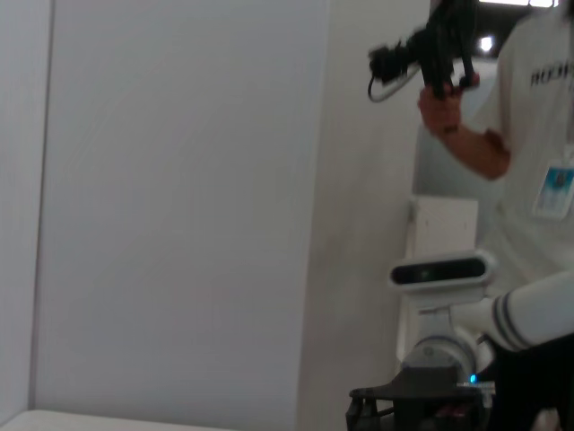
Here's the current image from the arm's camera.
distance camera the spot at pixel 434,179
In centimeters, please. 261.6 centimeters from the camera.
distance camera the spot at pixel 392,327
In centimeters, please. 173.7 centimeters from the camera.
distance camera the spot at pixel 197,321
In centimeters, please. 79.3 centimeters from the camera.
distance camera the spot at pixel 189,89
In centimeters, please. 78.0 centimeters from the camera.
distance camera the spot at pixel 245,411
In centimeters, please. 80.3 centimeters from the camera.
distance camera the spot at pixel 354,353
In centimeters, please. 172.5 centimeters from the camera.
